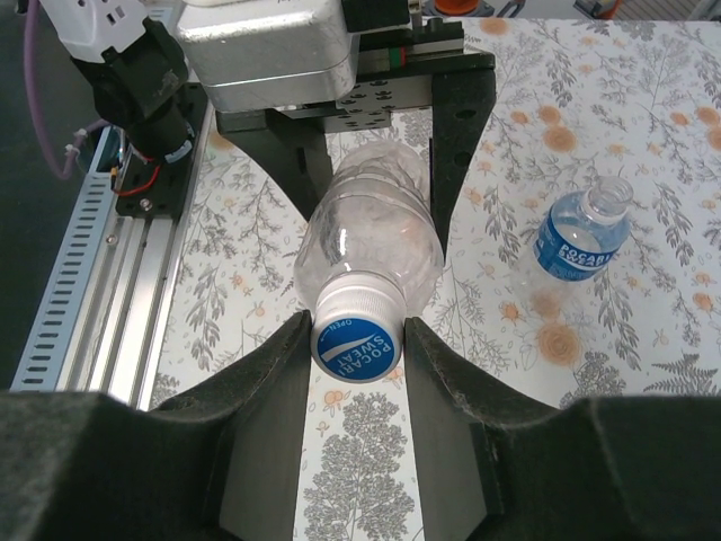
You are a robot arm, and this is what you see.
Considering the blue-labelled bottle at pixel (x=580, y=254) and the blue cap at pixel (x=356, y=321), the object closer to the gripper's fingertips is the blue cap.
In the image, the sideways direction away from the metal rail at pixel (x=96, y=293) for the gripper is right.
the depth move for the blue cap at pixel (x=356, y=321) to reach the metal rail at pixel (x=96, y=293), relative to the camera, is farther
